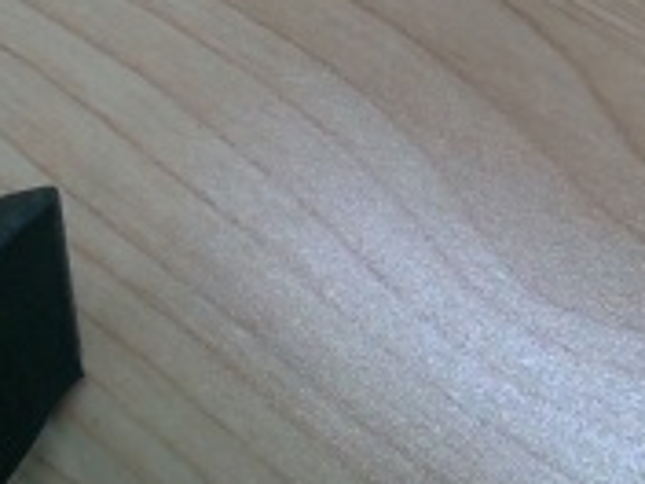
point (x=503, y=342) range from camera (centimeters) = 9.9
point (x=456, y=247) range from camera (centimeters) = 10.3
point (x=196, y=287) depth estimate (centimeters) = 10.5
